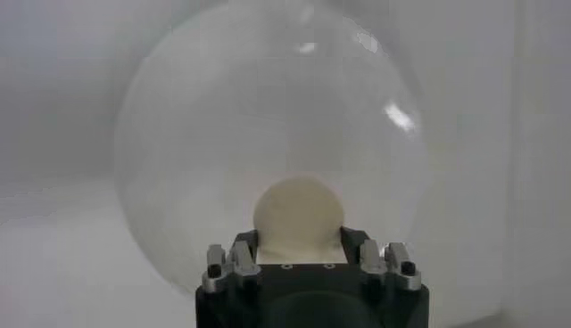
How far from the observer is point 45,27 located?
0.837 ft

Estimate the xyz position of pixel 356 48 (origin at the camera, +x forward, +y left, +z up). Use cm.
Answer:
(30.4, -7.0, 12.3)

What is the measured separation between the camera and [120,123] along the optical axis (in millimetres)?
257

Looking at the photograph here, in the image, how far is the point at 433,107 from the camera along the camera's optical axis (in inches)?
14.48

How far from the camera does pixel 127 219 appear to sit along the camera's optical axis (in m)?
0.278

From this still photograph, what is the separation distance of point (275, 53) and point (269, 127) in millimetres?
75

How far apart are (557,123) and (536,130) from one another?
0.024 m

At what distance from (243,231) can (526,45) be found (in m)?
0.425

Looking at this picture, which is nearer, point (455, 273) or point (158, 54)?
point (158, 54)

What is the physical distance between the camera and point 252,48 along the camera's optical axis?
0.952 ft

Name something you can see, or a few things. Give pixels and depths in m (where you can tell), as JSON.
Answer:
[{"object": "bun", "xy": [298, 213]}, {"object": "plate", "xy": [186, 159], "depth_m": 0.292}]

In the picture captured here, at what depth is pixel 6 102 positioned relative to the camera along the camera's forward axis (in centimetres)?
25.3

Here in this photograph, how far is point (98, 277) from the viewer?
11.27 inches

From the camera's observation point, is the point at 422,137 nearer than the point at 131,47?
No

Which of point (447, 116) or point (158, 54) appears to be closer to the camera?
point (158, 54)

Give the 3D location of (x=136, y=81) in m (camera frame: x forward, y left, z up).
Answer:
(0.256, 0.132, 0.075)

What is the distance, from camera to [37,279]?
0.273 meters

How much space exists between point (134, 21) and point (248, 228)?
22.9cm
